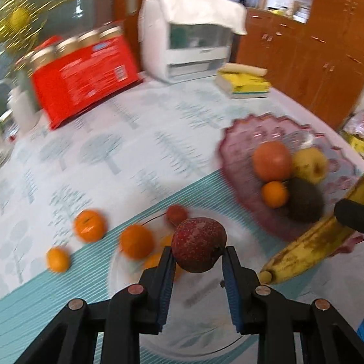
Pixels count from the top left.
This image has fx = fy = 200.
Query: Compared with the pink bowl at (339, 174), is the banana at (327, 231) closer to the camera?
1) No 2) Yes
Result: 2)
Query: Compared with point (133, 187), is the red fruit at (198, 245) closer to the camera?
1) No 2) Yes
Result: 2)
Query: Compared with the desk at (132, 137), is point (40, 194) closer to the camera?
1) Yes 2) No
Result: 1)
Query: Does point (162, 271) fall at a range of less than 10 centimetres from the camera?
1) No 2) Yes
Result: 2)
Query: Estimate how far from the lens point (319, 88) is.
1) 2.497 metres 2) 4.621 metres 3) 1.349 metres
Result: 3)
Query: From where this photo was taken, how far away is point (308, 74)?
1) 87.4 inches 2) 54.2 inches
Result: 2)
